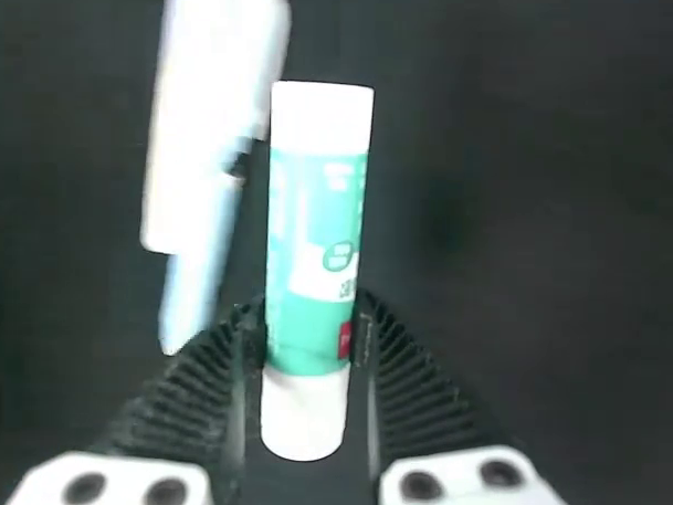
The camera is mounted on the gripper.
How long would a straight line from pixel column 156, row 459 to the black table at pixel column 539, row 207 be (cm)?
Answer: Just about 15.3 centimeters.
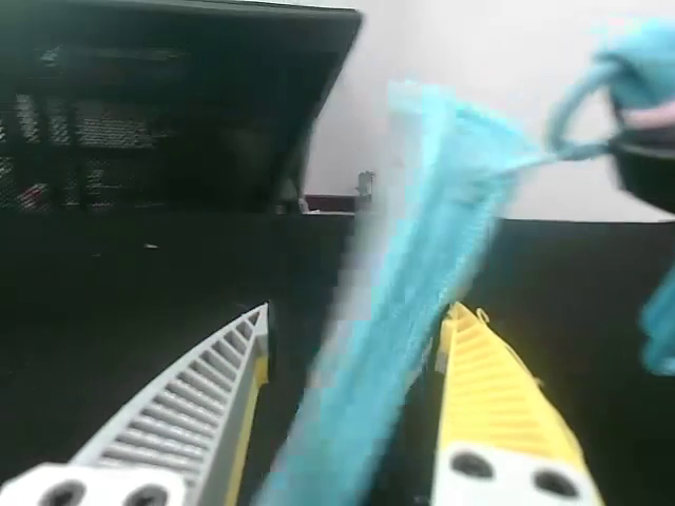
How long would a straight line from pixel column 319, row 289 to pixel column 477, row 439 be (cm)?
Answer: Just about 37.2 centimeters.
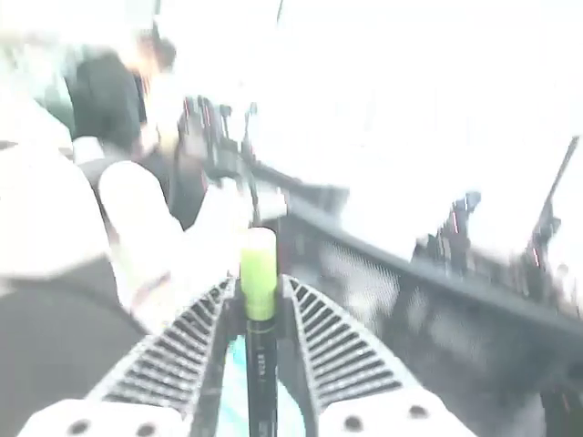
How long would a straight line from the pen at pixel column 257, row 272 to pixel column 144, row 394 be (cm)?
Answer: Just about 4.9 centimeters.
